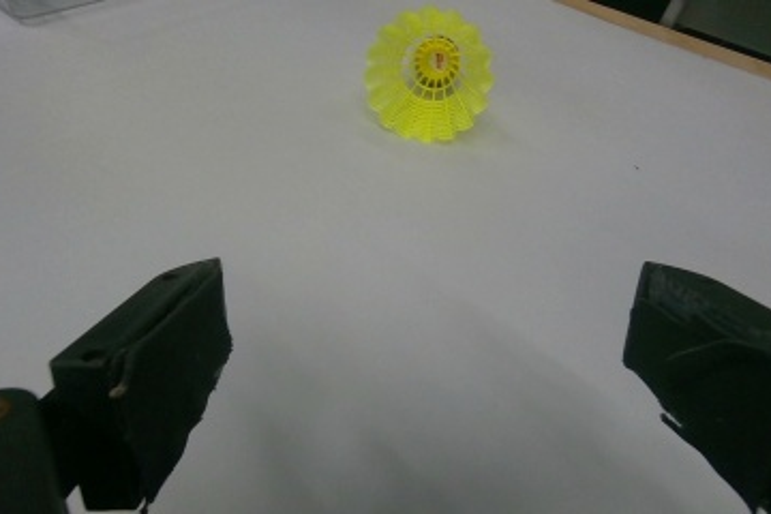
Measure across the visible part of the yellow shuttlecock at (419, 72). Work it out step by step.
Actual size ~ 6.3 cm
Edge pixels: (369, 62), (490, 87)
Size in pixels = sqrt((490 - 369)**2 + (87 - 62)**2) = 124 px
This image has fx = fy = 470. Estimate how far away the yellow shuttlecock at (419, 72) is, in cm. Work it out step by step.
Depth = focal length * actual size / size in pixels = 470 * 6.3 / 124 = 23.9 cm
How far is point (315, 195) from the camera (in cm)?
21.2
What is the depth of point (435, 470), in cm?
14.0
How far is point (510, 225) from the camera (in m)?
0.210
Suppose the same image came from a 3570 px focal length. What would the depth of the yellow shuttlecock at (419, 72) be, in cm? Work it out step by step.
Depth = focal length * actual size / size in pixels = 3570 * 6.3 / 124 = 181.4 cm
